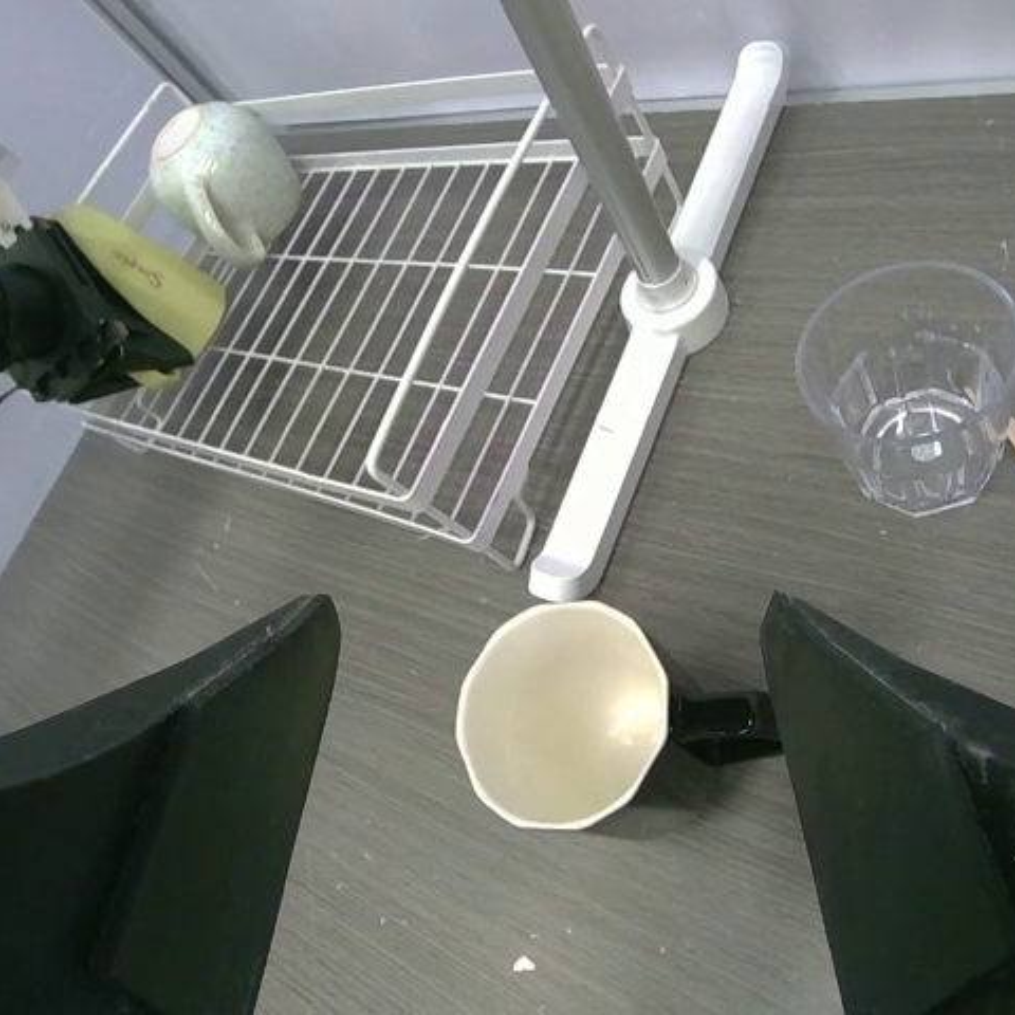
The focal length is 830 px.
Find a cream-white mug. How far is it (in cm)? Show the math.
Location: (225, 174)
Endpoints: (185, 225), (268, 126)
Apparent size = sqrt((268 - 185)**2 + (225 - 126)**2) = 129 px
True size ~ 9.6 cm
Distance = focal length * true size / apparent size = 830 * 9.6 / 129 = 61.8 cm
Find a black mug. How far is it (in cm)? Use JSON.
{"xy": [561, 715], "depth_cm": 34.3}
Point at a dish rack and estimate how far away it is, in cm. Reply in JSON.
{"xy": [381, 339], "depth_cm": 60.2}
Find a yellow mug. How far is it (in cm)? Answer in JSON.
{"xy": [144, 275], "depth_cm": 56.0}
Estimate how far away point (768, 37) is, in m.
0.51
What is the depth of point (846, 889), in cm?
10.9
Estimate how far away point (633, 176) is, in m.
0.38
